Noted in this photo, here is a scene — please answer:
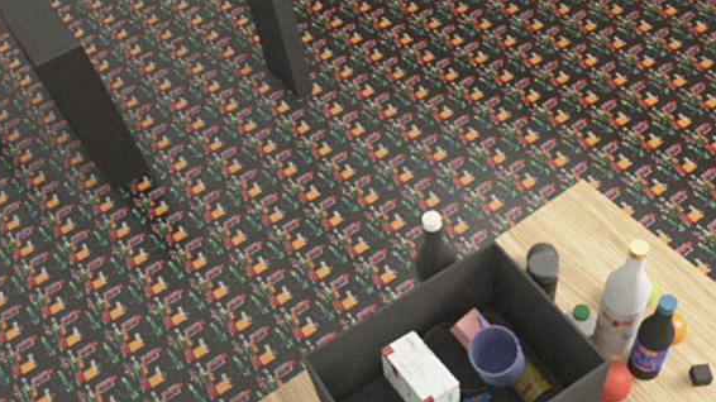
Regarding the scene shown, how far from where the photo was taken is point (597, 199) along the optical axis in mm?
1594

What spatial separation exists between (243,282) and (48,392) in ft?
2.415

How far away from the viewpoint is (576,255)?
1507mm

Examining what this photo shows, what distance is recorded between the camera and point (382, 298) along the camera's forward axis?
2520 millimetres

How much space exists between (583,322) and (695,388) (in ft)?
0.795

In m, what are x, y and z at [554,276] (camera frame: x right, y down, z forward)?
(0.369, 0.141, 1.343)

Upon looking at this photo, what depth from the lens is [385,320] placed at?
1259 mm

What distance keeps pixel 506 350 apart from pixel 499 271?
0.502 feet

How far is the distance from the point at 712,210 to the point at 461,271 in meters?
1.683

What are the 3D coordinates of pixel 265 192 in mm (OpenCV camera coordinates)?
(-367, -31, 2912)

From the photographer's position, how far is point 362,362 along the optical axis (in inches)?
51.65

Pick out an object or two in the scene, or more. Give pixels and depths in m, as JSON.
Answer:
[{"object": "cube", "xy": [701, 374], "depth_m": 1.272}, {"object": "box", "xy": [420, 379], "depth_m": 1.145}]

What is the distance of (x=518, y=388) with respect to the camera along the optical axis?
4.257 ft

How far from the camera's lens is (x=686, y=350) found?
1338 mm

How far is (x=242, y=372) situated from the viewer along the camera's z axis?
2412 millimetres
